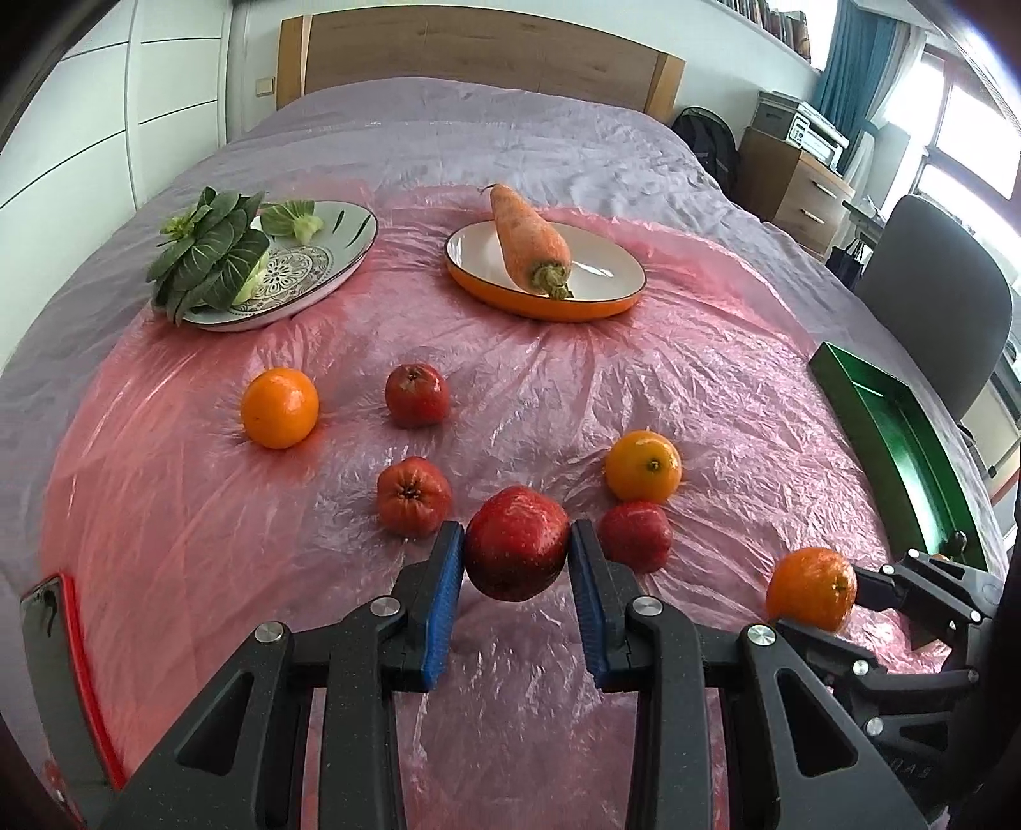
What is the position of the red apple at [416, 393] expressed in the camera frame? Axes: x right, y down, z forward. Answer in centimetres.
(-4.4, -1.7, 17.7)

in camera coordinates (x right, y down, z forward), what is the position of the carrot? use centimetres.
(1.7, -12.3, 25.5)

